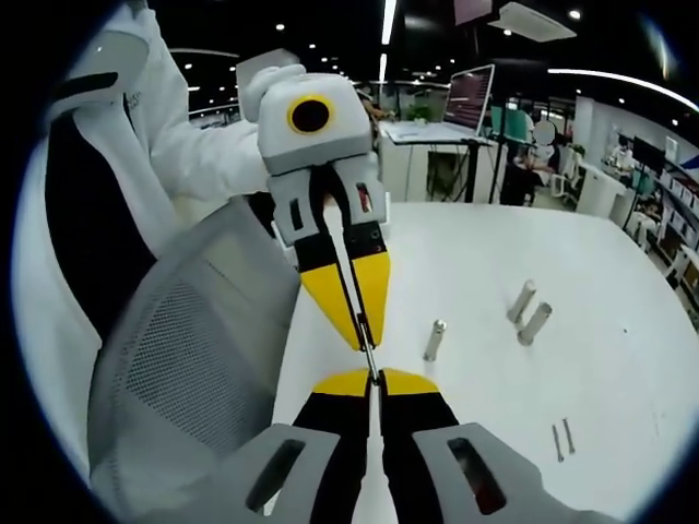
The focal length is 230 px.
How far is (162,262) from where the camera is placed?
7.03 inches

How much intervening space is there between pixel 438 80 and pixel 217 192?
5.36 meters

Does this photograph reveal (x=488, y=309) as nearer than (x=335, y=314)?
No

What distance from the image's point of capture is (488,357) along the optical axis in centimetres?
23.9

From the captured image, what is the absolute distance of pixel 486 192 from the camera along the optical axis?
1.79 metres

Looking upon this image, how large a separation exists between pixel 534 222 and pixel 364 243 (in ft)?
1.97

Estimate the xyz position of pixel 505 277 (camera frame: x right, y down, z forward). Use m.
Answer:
(0.241, 0.017, 0.344)

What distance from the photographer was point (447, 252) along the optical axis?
408 mm

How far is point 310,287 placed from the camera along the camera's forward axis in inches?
4.62

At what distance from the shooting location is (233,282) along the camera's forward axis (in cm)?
26.9

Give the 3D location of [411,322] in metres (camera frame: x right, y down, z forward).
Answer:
(0.063, 0.071, 0.294)

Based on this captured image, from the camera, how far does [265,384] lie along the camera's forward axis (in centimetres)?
25.4

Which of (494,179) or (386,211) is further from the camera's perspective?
(494,179)

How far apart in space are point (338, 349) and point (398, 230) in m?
0.29

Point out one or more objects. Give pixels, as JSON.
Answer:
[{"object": "thin cotter pin", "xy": [370, 355]}]

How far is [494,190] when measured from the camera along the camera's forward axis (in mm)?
1643

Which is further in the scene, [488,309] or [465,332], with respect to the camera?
[488,309]

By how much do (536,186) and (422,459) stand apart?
2.55 m
